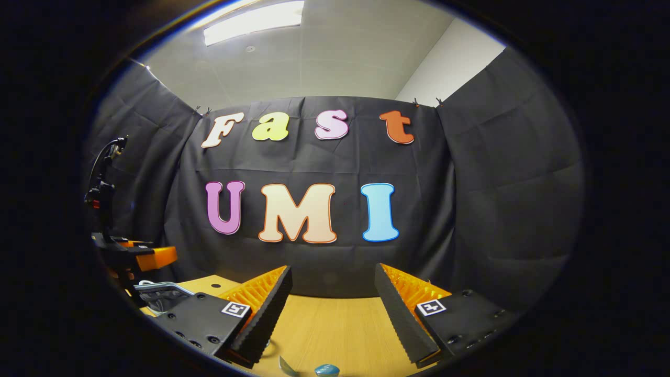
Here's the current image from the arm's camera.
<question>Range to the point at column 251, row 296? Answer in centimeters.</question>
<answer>8.3 centimeters</answer>
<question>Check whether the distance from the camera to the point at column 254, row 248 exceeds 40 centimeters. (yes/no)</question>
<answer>Yes</answer>
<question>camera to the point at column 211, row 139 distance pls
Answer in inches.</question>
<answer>34.1 inches</answer>
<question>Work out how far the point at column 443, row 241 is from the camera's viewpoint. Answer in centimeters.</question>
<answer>78.0 centimeters</answer>
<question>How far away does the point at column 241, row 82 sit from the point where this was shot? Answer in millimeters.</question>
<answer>1673 millimeters</answer>
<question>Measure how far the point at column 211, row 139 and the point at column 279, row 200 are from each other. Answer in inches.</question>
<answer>30.1 inches</answer>
